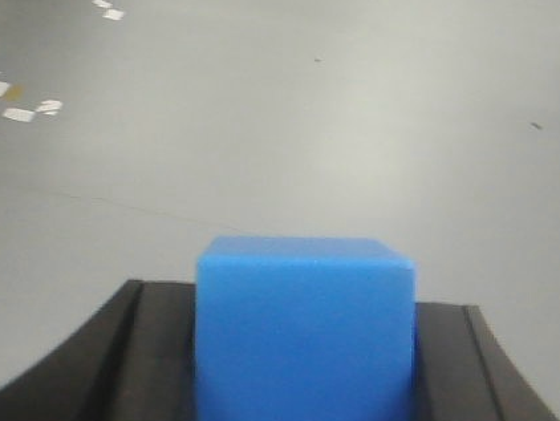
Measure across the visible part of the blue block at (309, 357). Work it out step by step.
Real span ~ 3.9 cm
Edges: (197, 357), (413, 357)
Span in pixels = 413 - 197 = 216 px
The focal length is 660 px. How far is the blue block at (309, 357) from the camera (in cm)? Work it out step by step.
Distance from the camera = focal length * real span / span in pixels = 660 * 3.9 / 216 = 11.9 cm
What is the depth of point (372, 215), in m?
1.574
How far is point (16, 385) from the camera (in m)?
0.107
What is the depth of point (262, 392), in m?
0.113
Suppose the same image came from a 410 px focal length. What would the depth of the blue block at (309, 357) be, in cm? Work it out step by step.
Distance from the camera = focal length * real span / span in pixels = 410 * 3.9 / 216 = 7.4 cm
